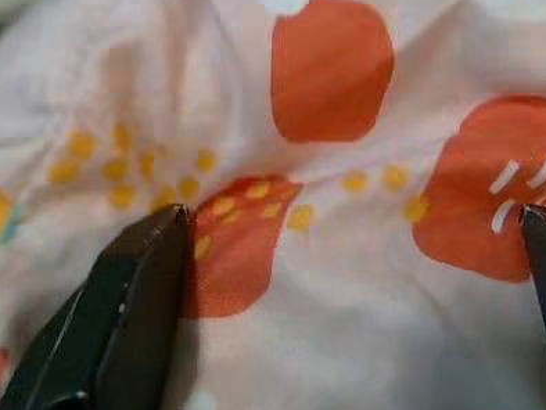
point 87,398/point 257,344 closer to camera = Point 87,398
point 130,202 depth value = 11.1 centimetres
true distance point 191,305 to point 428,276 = 4.4 centimetres
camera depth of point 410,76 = 11.3 centimetres
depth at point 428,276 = 10.5 centimetres
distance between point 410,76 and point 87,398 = 8.3 centimetres
